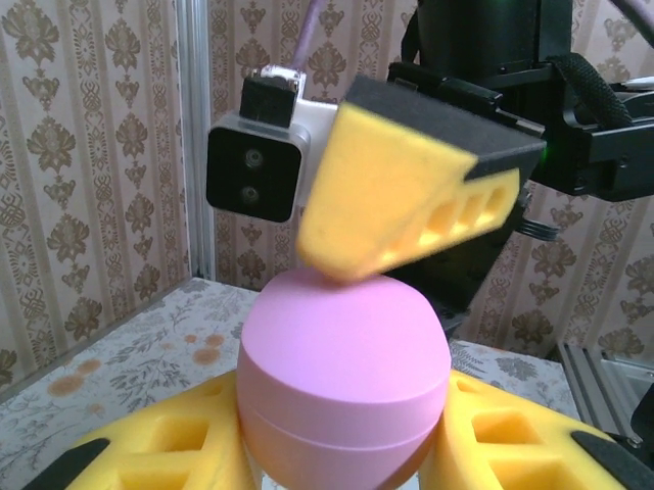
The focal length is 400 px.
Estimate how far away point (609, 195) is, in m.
0.211
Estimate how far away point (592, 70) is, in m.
0.197
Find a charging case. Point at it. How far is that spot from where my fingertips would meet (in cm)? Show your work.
Where the fingertips would meet: pixel (338, 391), depth ~ 9.4 cm
Charging case: pixel (343, 368), depth ~ 7.1 cm
Ahead = object depth - fingertip depth = 7.1 - 9.4 = -2.3 cm
Right of the fingertips ~ 0.1 cm
Down from the fingertips ~ -1.3 cm
Straight-line distance = sqrt(ahead**2 + right**2 + down**2) = sqrt((-2.3)**2 + 0.1**2 + (-1.3)**2) = 2.6 cm
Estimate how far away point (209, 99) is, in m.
0.763
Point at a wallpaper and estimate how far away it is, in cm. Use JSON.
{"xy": [579, 288], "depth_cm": 66.1}
